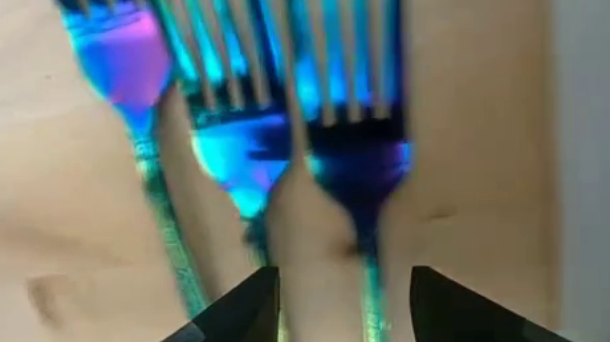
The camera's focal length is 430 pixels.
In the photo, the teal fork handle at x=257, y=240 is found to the left of the gripper.
